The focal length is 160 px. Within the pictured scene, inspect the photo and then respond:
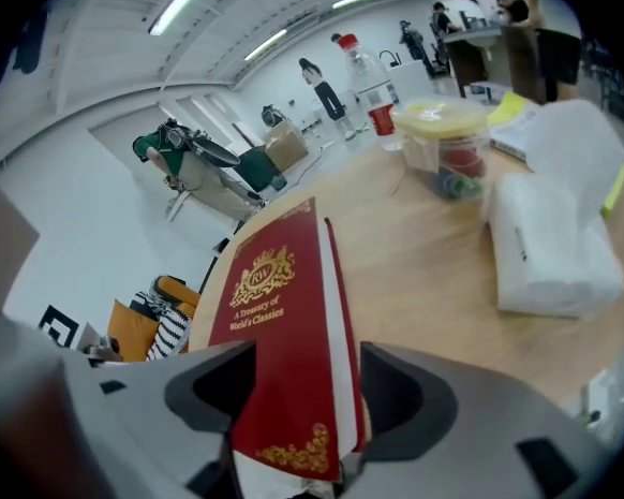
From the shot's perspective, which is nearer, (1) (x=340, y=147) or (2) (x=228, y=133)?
(1) (x=340, y=147)

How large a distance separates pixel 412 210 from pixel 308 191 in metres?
0.246

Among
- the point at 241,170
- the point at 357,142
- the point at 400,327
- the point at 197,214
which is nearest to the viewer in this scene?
the point at 400,327

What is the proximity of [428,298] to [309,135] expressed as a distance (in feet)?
14.397

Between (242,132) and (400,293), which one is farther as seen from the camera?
(242,132)

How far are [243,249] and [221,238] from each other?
157.8 centimetres

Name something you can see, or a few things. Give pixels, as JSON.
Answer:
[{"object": "book", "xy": [278, 307]}]

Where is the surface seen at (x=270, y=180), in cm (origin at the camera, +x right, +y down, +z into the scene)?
(-67.7, -114.7, 254.6)

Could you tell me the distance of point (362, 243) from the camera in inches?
7.42

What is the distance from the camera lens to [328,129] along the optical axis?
2861mm

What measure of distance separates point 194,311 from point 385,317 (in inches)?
44.09

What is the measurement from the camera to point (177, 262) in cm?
136.4

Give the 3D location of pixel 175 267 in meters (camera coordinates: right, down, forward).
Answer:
(-1.381, 0.165, 1.328)

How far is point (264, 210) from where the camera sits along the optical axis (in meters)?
0.469

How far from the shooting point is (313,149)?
240.5 cm

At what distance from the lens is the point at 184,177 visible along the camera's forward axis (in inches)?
44.06

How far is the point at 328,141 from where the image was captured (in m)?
2.280

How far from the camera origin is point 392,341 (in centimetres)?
10.8
